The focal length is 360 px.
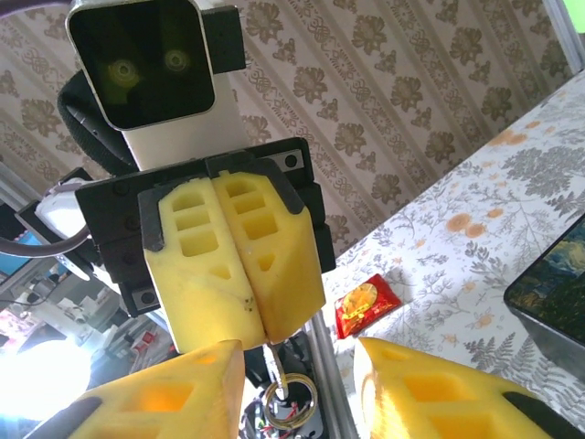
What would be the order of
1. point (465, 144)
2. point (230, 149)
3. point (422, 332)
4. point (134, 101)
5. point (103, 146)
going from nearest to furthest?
point (134, 101)
point (230, 149)
point (103, 146)
point (422, 332)
point (465, 144)

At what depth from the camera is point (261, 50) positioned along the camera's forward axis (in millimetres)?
654

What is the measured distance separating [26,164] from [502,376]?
32.88 inches

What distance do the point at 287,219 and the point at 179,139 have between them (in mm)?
69

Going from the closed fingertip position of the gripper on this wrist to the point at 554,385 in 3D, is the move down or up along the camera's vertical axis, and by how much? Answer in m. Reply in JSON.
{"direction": "down", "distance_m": 0.114}

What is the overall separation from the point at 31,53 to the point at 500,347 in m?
0.834

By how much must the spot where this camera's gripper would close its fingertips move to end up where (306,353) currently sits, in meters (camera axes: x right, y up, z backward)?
(0.017, -0.173, -0.462)

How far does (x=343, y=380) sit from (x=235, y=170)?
1.408 feet

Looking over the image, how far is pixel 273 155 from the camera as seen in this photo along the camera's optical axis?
0.167 meters

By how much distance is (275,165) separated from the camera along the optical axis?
135 millimetres

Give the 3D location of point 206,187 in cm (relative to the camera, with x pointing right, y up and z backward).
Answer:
(-3.1, 1.1, -12.4)

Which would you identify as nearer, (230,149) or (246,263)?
(246,263)

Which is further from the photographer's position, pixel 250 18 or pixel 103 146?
pixel 250 18

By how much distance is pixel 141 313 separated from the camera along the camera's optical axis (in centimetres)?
16.4

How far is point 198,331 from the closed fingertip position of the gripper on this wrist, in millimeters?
28

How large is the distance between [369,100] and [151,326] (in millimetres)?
946

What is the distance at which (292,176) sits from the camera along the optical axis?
0.171 m

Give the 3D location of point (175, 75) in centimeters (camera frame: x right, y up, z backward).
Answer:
(-4.4, 5.3, -13.1)

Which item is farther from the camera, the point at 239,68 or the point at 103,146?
the point at 103,146

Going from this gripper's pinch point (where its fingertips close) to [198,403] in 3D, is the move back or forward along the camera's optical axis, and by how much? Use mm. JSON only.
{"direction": "back", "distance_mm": 31}

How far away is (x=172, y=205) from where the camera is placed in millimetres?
118

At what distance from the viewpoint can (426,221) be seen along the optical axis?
621 millimetres

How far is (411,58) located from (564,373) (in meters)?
0.582

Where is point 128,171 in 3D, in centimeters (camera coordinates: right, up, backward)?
(-10.0, 2.9, -21.4)

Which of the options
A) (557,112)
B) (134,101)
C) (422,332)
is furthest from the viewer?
(557,112)

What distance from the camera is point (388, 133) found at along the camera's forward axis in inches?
28.87

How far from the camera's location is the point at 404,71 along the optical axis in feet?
2.275
